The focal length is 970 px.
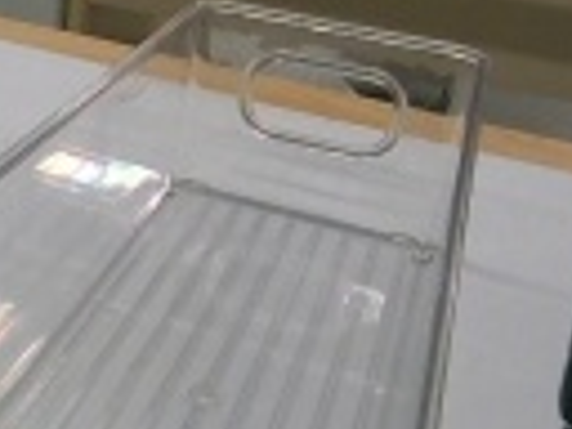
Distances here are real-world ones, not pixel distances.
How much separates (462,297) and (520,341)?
0.025 m

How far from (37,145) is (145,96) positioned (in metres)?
0.086

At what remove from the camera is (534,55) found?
1.491m

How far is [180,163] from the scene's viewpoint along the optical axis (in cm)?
36.6

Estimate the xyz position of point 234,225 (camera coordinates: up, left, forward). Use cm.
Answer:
(-0.4, 1.9, 35.1)

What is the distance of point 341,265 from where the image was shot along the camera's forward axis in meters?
0.342

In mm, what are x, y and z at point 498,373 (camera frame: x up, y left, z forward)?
(-46, -58, 308)

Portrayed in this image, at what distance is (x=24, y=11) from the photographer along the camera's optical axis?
159.9cm

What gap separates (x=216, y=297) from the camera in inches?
12.10

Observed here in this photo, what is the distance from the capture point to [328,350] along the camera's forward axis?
29.5cm

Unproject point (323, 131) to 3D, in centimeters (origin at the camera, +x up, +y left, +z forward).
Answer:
(3.8, -1.5, 46.1)

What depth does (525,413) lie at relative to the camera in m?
0.292

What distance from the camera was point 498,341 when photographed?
323 mm

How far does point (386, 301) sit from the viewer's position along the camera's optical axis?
326 millimetres

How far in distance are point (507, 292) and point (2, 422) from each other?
0.185 meters
